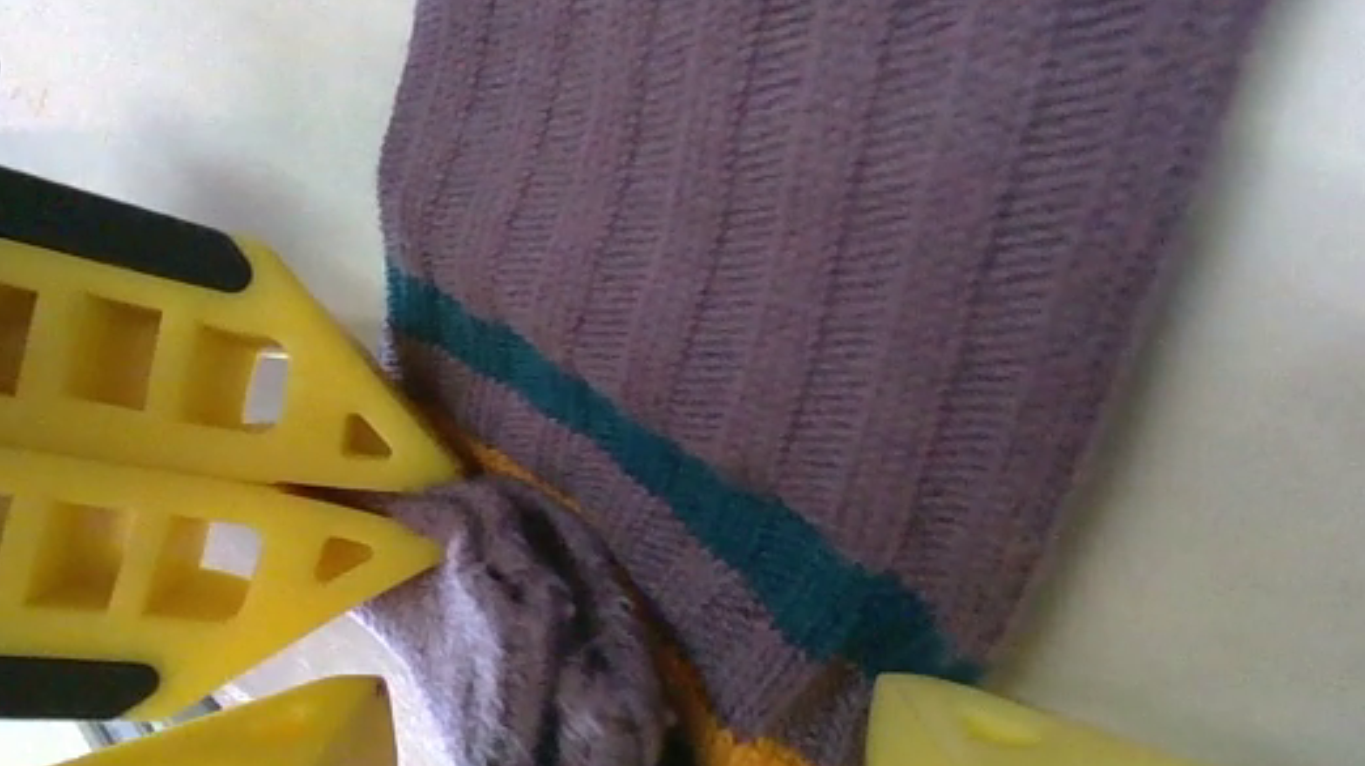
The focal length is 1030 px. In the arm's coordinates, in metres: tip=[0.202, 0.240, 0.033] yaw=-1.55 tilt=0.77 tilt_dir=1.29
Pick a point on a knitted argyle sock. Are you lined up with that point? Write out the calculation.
Knitted argyle sock: pixel (827, 48)
Going straight down, the gripper lands at: (651, 715)
Error right in the image ~ 0.004 m
Error up in the image ~ 0.060 m
Image right, in the arm's axes = (cos(yaw), sin(yaw)) = (cos(-1.55), sin(-1.55)) = (0.021, -1.000)
Image up, in the arm's axes = (-sin(yaw), cos(yaw)) = (1.000, 0.021)
Move = error right * image right + error up * image up = 0.004 * (0.021, -1.000) + 0.060 * (1.000, 0.021) = (0.060, -0.003) m
Target = tip + move = (0.202, 0.240) + (0.060, -0.003) = (0.262, 0.237) m
Distance to move = sqrt(0.060**2 + (-0.003)**2) = 0.060 m
Lined up (within 0.02 m)? 0.060 >= 0.02, so no
